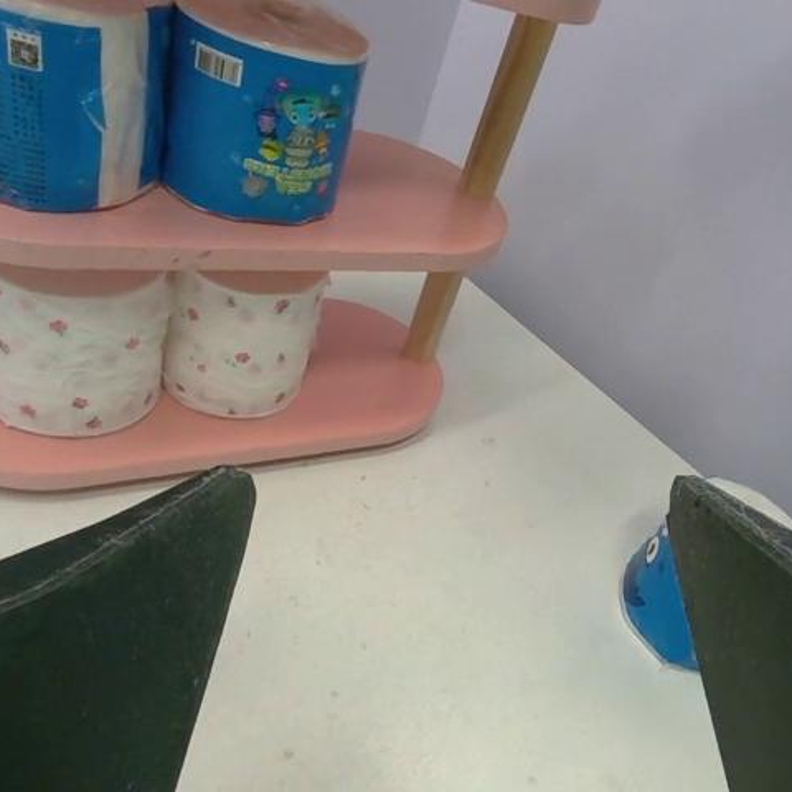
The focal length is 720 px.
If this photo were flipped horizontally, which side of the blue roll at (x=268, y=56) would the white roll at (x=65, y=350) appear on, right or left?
right

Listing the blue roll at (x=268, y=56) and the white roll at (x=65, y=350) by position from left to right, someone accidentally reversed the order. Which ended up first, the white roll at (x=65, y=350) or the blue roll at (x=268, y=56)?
the blue roll

